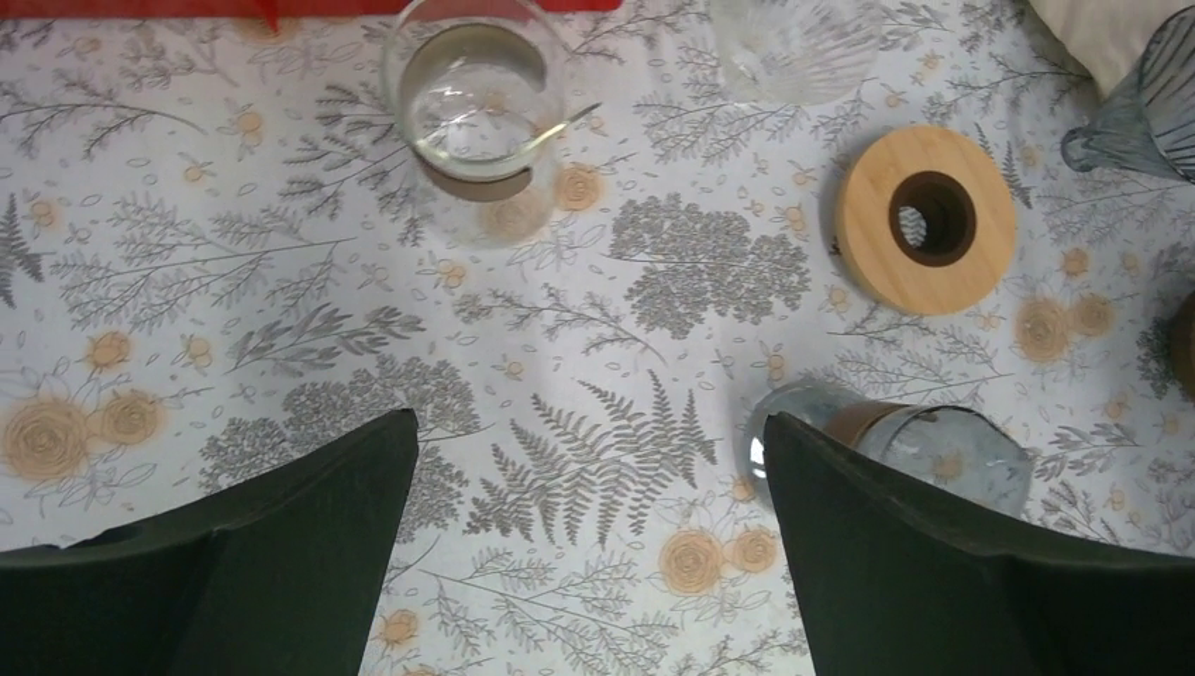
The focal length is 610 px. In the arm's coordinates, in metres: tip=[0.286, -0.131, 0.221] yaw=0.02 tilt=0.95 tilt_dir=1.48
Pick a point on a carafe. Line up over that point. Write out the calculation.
Carafe: at (936, 444)
Where the gripper would land: (540, 400)
Error right in the picture: about 0.161 m
Error up in the picture: about -0.015 m
Picture right, in the arm's axes = (cos(yaw), sin(yaw)) = (cos(0.02), sin(0.02)) = (1.000, 0.020)
Picture up, in the arm's axes = (-sin(yaw), cos(yaw)) = (-0.020, 1.000)
Move = error right * picture right + error up * picture up = 0.161 * (1.000, 0.020) + (-0.015) * (-0.020, 1.000) = (0.161, -0.012) m
New position = tip + move = (0.286, -0.131) + (0.161, -0.012) = (0.447, -0.143) m
Distance to move = sqrt(0.161^2 + (-0.012)^2) = 0.161 m
Lined up already (within 0.02 m)? 0.161 >= 0.02, so no
